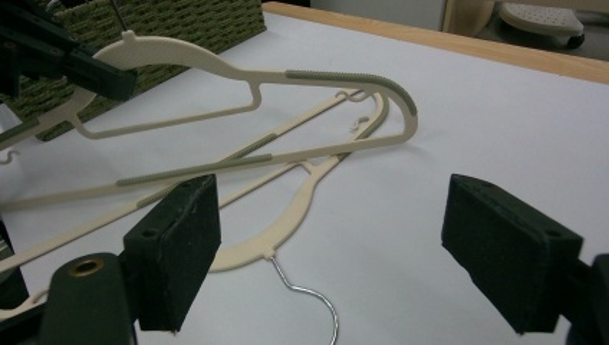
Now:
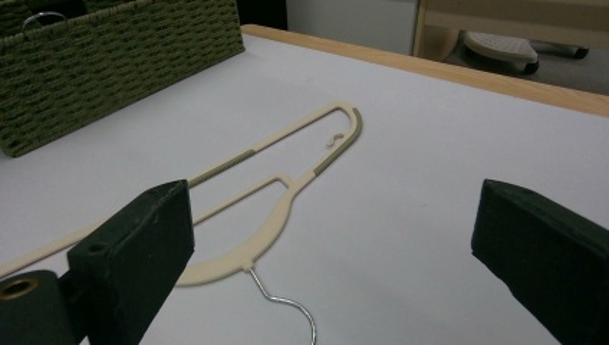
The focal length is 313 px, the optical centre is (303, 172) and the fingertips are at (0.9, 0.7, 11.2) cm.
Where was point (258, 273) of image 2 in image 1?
[280, 261]
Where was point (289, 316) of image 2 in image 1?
[311, 307]
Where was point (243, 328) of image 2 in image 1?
[265, 317]
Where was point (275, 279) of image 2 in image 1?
[296, 268]
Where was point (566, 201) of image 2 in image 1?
out of view
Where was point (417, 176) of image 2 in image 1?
[446, 162]
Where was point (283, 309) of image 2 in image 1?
[305, 299]
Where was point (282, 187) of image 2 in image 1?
[304, 173]
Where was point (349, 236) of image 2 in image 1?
[373, 225]
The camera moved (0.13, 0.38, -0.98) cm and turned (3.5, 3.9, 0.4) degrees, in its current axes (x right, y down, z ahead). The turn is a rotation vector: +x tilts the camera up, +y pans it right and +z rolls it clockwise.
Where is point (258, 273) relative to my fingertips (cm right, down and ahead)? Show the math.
Same point in image 1: (280, 261)
Lens distortion: small
Without the rotation = (280, 261) rotated by (-3.5, -3.9, -0.4) degrees = (258, 283)
Disparity in y = 283 - 273 = 10 px
Pixels from centre = 283 - 172 = 111 px
Depth = (focal length * move down - pixels from centre * move ahead) / disparity = (313 * 0.38 - 111 * (-0.98)) / 10 = (118.94 - (-108.78)) / 10 = 227.72 / 10 = 22.8 cm
Right of the camera = (x - centre x) * depth / focal length = (258 - 303) * 22.8 / 313 = -3.3 cm
Down from the camera = (y - centre y) * depth / focal length = (273 - 172) * 22.8 / 313 = 7.4 cm
Offset = (right, down, depth) - fingertips = (-3.3, 7.4, 22.8) - (0.9, 0.7, 11.2) = (-4.2, 6.7, 11.6) cm
Between the fingers? no
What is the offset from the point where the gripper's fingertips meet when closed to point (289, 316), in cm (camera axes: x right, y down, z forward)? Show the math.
Same point in image 1: (311, 307)
Lens distortion: small
Without the rotation = (311, 307) rotated by (-3.5, -3.9, -0.4) degrees = (291, 330)
Disparity in y = 330 - 316 = 14 px
Pixels from centre = 330 - 172 = 158 px
Depth = (focal length * move down - pixels from centre * move ahead) / disparity = (313 * 0.38 - 158 * (-0.98)) / 14 = (118.94 - (-154.84)) / 14 = 273.78 / 14 = 19.6 cm
Right of the camera = (x - centre x) * depth / focal length = (289 - 303) * 19.6 / 313 = -0.9 cm
Down from the camera = (y - centre y) * depth / focal length = (316 - 172) * 19.6 / 313 = 9.0 cm
Offset = (right, down, depth) - fingertips = (-0.9, 9.0, 19.6) - (0.9, 0.7, 11.2) = (-1.8, 8.3, 8.4) cm
Between the fingers? no
